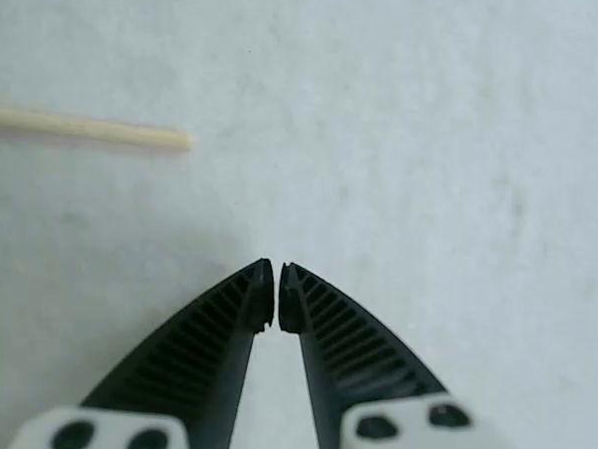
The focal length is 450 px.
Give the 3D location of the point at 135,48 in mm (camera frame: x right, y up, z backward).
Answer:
(-59, 63, -162)

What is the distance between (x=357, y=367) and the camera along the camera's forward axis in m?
0.09

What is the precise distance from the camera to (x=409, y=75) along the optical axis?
20.6cm

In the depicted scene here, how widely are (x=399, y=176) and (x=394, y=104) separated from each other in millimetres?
33

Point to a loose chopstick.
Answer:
[89, 131]

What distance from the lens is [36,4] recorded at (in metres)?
0.15

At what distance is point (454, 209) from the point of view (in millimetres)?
222

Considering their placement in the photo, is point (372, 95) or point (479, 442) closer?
point (479, 442)

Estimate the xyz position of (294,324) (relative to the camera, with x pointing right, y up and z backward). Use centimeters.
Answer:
(-0.1, -2.7, -12.1)

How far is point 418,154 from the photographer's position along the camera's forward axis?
0.21 meters

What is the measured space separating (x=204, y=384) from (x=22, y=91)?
0.413ft

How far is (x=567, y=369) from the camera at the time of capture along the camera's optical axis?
260 mm

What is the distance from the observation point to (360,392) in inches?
3.40

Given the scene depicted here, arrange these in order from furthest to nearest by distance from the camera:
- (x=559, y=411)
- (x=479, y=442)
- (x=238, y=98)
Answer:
(x=559, y=411), (x=238, y=98), (x=479, y=442)

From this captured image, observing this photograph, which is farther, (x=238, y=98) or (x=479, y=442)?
(x=238, y=98)

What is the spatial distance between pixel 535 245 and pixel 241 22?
0.19 metres

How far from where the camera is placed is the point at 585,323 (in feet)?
0.86

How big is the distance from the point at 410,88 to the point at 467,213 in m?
0.07
